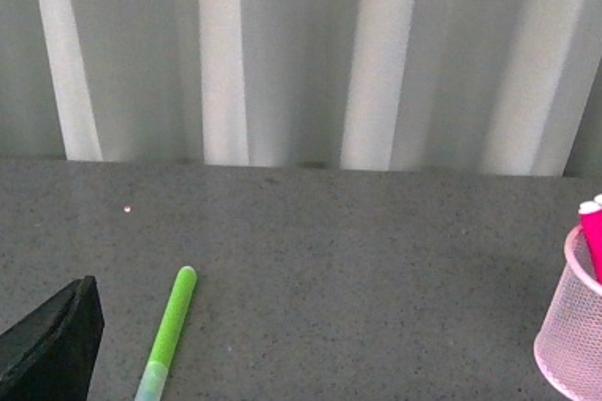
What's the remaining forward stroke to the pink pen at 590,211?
Approximately 9.9 inches.

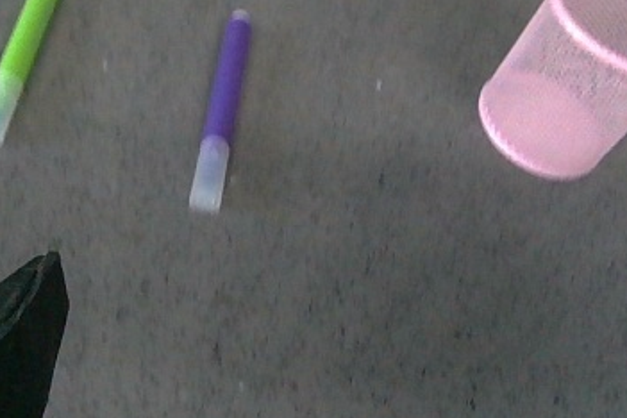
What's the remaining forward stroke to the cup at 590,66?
Approximately 9.5 inches.

